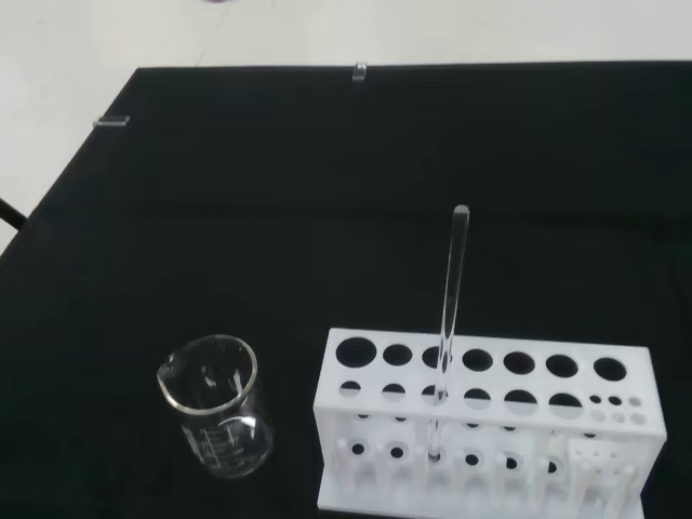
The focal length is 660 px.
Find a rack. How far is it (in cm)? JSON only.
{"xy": [487, 415], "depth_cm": 43.4}
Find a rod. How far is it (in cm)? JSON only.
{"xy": [449, 304], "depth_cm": 38.7}
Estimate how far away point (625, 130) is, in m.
0.80
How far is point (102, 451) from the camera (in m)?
0.54
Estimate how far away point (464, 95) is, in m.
0.89
